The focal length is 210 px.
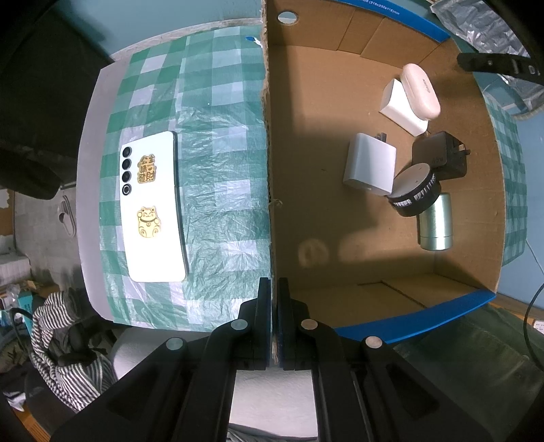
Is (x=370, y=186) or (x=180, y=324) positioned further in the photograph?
(x=180, y=324)

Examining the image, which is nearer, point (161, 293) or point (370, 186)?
point (370, 186)

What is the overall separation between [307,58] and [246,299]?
28.8cm

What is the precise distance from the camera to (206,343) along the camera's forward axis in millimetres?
67

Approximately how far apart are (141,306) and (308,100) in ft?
0.99

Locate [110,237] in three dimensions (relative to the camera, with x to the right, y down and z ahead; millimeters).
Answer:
(-190, 10, 195)

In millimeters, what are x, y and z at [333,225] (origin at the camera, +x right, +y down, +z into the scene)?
(63, -3, 202)

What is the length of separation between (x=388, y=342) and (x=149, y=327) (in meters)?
0.25

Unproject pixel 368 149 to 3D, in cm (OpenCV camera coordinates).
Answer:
(9.3, -7.5, 17.2)

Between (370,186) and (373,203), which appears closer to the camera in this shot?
(370,186)

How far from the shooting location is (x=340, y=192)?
0.657 ft

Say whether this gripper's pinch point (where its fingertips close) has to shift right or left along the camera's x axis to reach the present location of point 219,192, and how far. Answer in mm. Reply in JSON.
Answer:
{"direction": "left", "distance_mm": 49}

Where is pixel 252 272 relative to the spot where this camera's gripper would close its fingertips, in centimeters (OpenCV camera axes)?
(-1.7, 0.9, 7.4)

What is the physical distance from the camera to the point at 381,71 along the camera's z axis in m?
0.19

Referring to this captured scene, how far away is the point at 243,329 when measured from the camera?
0.248 ft

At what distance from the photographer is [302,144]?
0.642 ft

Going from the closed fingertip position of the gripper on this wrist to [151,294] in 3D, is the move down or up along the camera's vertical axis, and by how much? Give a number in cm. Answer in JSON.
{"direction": "down", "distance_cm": 4.0}

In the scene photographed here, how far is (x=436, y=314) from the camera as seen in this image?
4.36 inches

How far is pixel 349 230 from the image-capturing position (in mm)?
203

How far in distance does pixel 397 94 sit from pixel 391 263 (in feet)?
0.65

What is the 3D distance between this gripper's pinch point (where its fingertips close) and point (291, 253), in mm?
75

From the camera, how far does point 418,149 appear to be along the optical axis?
187mm

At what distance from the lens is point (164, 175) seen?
0.621 ft

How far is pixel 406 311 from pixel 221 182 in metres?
0.20

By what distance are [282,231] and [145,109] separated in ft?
0.72
